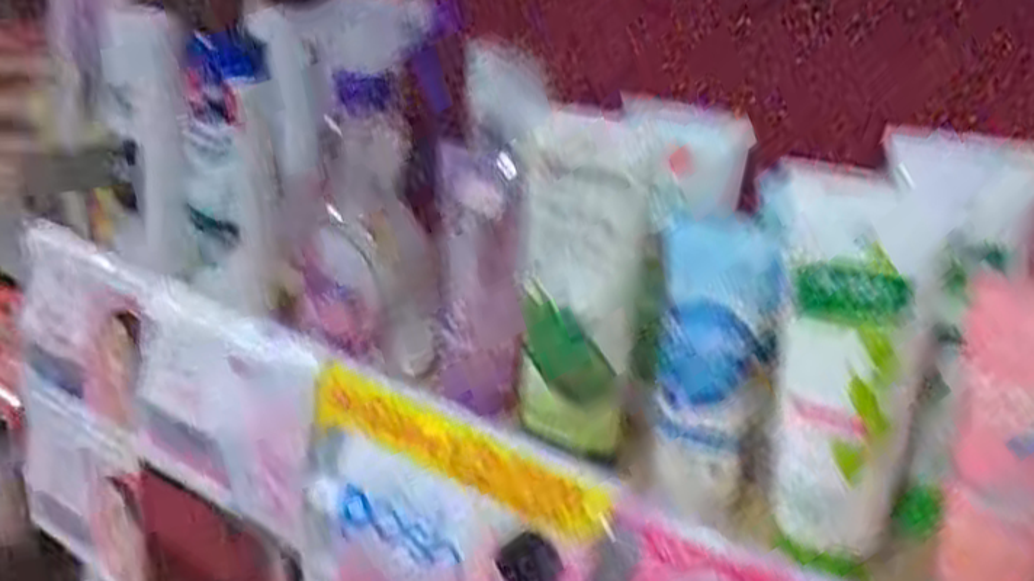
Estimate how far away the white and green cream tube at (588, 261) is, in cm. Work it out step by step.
Endpoints: (593, 108), (571, 451)
True span: about 15.3 cm
Span in the image = sqrt((593 - 571)^2 + (451 - 108)^2) = 344 px
Focal length: about 1050 px
Distance from the camera = focal length * true span / span in the image = 1050 * 15.3 / 344 = 46.7 cm
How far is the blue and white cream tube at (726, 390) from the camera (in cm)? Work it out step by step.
Endpoints: (729, 216), (704, 522)
True span: about 12.7 cm
Span in the image = sqrt((729 - 704)^2 + (522 - 216)^2) = 307 px
Distance from the camera = focal length * true span / span in the image = 1050 * 12.7 / 307 = 43.4 cm
